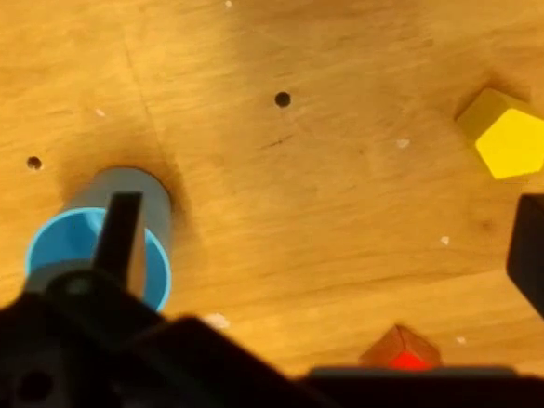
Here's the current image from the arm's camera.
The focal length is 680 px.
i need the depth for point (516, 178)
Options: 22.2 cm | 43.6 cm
43.6 cm
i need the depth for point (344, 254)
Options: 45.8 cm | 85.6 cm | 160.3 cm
45.8 cm
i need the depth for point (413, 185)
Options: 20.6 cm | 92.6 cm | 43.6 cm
43.6 cm
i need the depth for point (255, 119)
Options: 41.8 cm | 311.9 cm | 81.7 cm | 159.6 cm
41.8 cm
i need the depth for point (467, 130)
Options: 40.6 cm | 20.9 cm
40.6 cm
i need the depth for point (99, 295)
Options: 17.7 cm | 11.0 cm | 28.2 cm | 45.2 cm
11.0 cm
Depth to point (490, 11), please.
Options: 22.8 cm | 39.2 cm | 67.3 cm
39.2 cm
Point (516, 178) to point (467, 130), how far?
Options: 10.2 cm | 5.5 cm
5.5 cm
